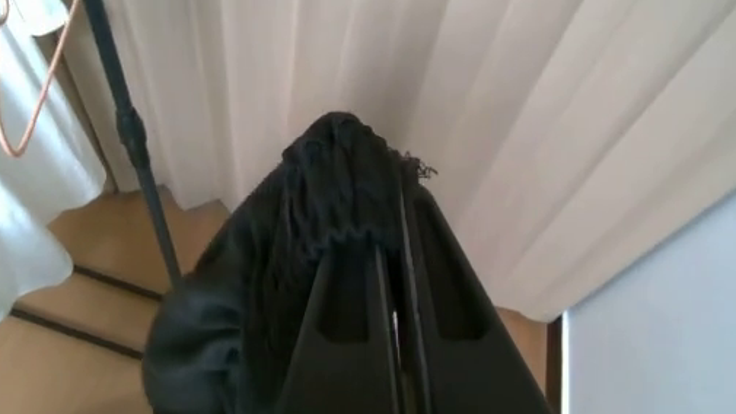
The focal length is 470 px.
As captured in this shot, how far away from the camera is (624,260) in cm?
113.4

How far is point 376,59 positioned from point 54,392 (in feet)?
3.635

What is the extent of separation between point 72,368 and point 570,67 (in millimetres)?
1318

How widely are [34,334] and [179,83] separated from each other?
0.767m

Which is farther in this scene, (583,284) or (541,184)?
(583,284)

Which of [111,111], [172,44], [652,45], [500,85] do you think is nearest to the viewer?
[652,45]

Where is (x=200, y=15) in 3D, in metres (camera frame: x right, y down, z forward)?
(-0.333, -0.382, 0.929)

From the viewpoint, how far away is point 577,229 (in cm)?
110.2

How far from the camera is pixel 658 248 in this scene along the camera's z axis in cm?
108.5

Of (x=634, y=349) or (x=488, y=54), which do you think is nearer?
(x=488, y=54)

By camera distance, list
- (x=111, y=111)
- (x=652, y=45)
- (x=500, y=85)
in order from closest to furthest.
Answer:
(x=652, y=45)
(x=500, y=85)
(x=111, y=111)

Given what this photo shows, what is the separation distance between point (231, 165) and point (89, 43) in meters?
0.421

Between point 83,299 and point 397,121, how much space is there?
0.989 metres

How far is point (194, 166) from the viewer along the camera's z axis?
1.320m

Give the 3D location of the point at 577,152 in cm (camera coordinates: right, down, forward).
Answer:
(40.4, -10.5, 92.6)

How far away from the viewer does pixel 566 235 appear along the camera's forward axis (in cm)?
113.0

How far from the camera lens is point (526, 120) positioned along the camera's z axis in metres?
0.897

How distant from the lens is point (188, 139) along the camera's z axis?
4.026 ft

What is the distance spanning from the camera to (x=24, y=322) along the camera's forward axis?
1.201 metres

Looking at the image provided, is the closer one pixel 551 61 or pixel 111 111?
pixel 551 61

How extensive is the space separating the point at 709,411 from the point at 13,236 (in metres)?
1.279

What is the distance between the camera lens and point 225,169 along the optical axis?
129.0 cm

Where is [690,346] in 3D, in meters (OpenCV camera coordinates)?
(0.607, 0.263, 0.905)
